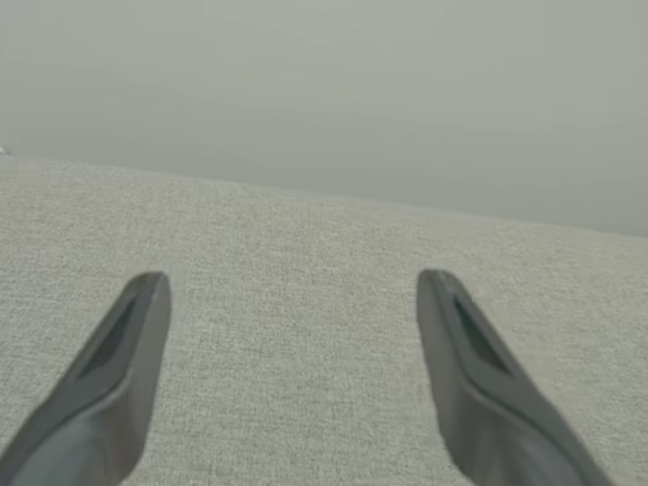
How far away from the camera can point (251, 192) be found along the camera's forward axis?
1.497ft

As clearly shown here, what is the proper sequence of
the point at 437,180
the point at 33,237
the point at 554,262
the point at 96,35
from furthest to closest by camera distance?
the point at 437,180, the point at 96,35, the point at 554,262, the point at 33,237

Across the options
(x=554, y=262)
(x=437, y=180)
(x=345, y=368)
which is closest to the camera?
(x=345, y=368)

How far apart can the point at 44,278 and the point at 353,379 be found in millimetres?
167

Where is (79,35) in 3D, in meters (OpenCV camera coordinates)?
(-0.254, -0.217, 0.630)

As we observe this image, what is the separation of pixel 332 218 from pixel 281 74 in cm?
27.7

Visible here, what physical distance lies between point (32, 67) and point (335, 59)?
32.5 centimetres

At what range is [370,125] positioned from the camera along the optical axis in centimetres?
69.1

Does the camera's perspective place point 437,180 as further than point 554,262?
Yes

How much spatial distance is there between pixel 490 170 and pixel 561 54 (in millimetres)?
139

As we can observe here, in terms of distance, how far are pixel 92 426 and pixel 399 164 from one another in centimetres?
66.2

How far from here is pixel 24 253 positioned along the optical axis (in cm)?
33.0

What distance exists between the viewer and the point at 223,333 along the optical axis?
30.1cm

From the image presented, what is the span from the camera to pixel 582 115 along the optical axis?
2.261ft

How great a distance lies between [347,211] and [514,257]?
117mm

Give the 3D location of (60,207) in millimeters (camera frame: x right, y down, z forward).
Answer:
(-167, -23, 382)

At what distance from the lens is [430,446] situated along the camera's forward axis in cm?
26.6

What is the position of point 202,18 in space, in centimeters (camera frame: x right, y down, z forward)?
(-12.3, -22.8, 62.4)

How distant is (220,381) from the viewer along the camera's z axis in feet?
0.902

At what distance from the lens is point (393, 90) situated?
66.9 cm

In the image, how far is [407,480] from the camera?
9.88 inches

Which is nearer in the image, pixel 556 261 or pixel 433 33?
pixel 556 261

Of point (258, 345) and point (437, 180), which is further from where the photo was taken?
point (437, 180)
